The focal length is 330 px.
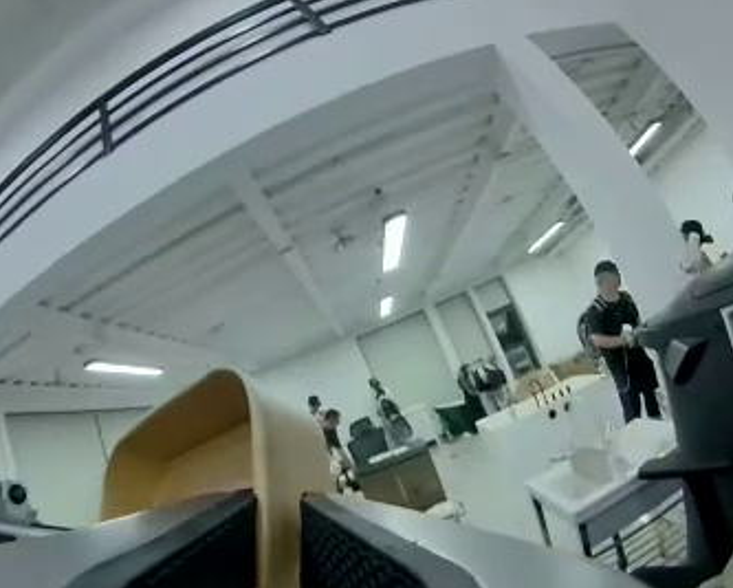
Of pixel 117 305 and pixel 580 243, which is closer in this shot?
pixel 117 305

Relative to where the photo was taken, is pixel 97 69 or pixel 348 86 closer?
pixel 348 86

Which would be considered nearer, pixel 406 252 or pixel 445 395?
pixel 406 252

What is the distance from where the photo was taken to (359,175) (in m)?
2.60

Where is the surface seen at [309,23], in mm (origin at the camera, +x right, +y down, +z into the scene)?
(-277, -1788, 1900)

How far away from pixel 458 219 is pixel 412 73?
2693mm

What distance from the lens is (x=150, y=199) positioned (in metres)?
1.42

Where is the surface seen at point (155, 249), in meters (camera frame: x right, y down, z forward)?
(-1.555, -0.368, 2.173)

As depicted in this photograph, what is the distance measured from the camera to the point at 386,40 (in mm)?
1568

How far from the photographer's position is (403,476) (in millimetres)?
3242

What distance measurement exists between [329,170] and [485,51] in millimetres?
1258

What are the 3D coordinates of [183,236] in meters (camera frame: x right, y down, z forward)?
(-1.323, -0.454, 2.216)

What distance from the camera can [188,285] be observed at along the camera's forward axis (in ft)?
9.23

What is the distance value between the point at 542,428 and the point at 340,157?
10.941ft

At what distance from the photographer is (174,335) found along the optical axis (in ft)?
12.08

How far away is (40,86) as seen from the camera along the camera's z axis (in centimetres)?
215.4

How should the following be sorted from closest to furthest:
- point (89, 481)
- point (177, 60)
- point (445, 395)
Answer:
point (177, 60), point (89, 481), point (445, 395)

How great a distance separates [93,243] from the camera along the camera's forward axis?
1.43 metres

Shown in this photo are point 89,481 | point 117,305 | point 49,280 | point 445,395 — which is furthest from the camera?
point 445,395

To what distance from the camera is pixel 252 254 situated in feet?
9.53

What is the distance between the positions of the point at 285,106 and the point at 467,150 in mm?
1991

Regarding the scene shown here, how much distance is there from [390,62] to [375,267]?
10.369 ft

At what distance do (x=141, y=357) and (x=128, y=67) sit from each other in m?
3.44
